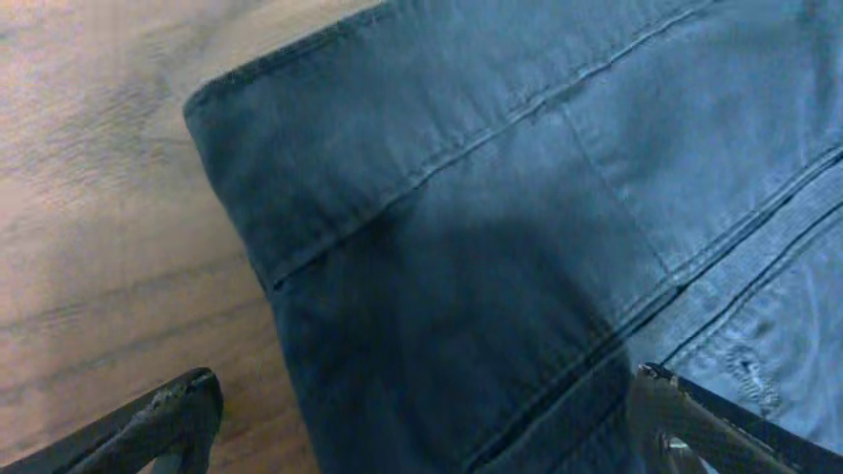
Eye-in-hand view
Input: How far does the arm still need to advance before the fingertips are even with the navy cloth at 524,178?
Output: approximately 0.045 metres
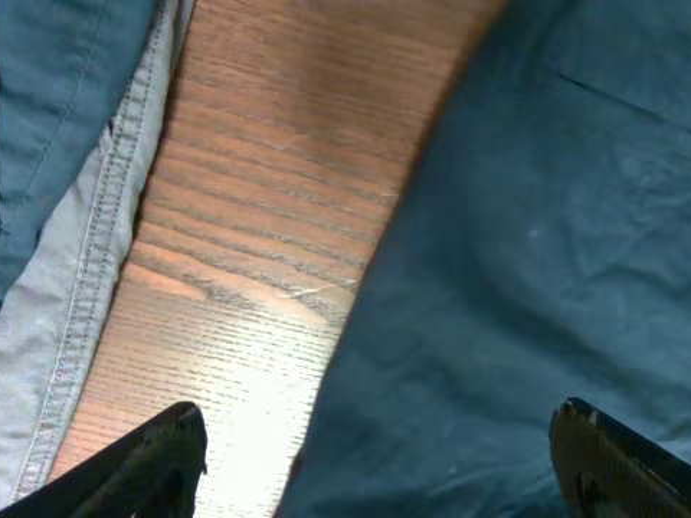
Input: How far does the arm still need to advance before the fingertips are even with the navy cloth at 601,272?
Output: approximately 0.141 metres
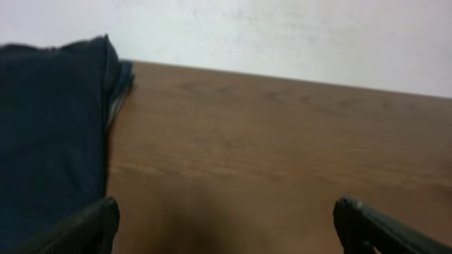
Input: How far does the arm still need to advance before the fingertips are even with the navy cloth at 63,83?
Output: approximately 0.281 metres
